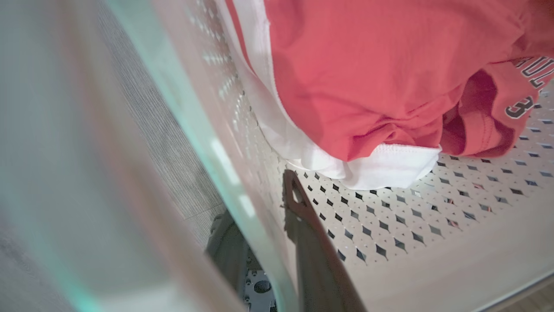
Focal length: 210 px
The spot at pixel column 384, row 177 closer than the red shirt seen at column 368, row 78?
no
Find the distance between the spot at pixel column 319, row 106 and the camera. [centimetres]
Approximately 14.7 centimetres.
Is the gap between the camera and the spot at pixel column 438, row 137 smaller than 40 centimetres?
yes
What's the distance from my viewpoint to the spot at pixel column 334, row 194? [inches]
Maybe 8.5 inches.
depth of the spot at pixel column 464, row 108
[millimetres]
184 millimetres or so.
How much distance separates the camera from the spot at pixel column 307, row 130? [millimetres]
The depth is 155 millimetres.
